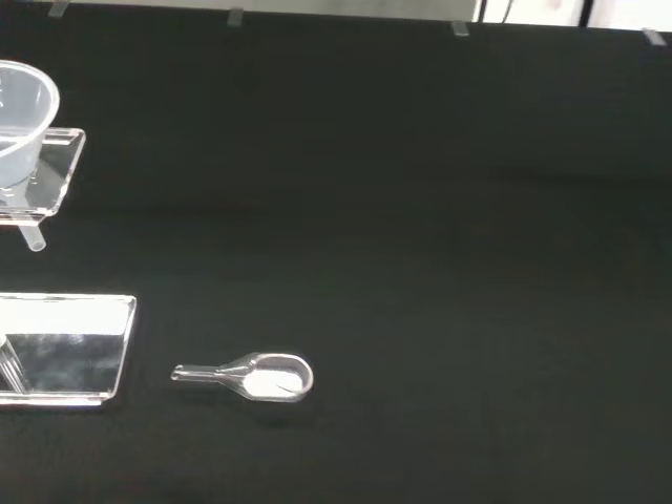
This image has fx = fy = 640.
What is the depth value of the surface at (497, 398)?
It's roughly 50.6 cm from the lens.
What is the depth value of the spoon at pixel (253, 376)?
It's roughly 49.5 cm from the lens.
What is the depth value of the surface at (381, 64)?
It's roughly 82.6 cm from the lens.
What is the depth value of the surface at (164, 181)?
It's roughly 64.6 cm from the lens.
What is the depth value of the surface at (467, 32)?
It's roughly 89.6 cm from the lens.
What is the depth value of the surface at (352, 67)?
It's roughly 81.5 cm from the lens.
